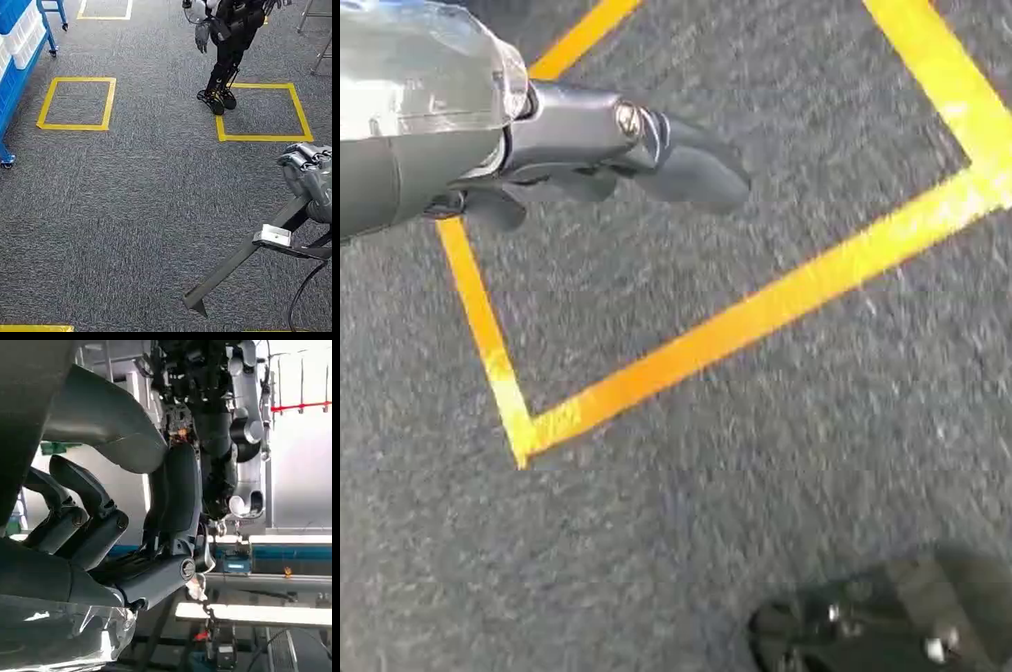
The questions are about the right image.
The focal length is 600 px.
[request] Check: the spot at <856, 360> nearer than 100cm to camera?
[reply] Yes
[request] Between the yellow taped square at <728, 322> and the spot at <381, 515>, which is nearer the lens?
[reply] The yellow taped square at <728, 322>
[request] checking depth order, the spot at <641, 344> or the spot at <913, 393> nearer the camera?
[reply] The spot at <913, 393>
[request] Which of the spot at <928, 516> and the spot at <495, 592> is at the greater distance from the camera?
[reply] The spot at <495, 592>
[request] please estimate depth for the spot at <1001, 61>
[reply] 57.2cm
